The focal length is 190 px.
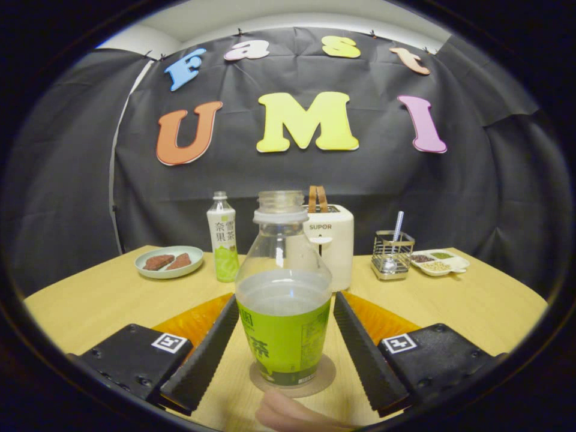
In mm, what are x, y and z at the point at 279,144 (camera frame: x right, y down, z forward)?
(-28, -266, 587)

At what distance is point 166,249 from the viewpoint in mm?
528

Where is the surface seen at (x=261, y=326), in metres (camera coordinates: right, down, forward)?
(-0.018, 0.082, 0.105)

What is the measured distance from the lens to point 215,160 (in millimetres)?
601

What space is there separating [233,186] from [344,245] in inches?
16.96

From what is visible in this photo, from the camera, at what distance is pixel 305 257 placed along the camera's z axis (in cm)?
12.2

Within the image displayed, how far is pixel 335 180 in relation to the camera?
57.7 centimetres

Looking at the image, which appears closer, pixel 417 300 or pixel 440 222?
pixel 417 300

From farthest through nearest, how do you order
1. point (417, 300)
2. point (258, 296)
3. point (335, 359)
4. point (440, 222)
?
point (440, 222) → point (417, 300) → point (335, 359) → point (258, 296)

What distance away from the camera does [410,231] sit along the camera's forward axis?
56.0cm

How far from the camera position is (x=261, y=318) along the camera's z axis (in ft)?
0.341

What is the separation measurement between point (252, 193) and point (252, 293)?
51.9 cm

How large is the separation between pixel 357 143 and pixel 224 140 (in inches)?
17.65

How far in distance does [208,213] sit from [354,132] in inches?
20.87

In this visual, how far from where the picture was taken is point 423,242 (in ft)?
1.819

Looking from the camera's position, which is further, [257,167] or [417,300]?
[257,167]

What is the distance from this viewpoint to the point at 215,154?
60.0 centimetres
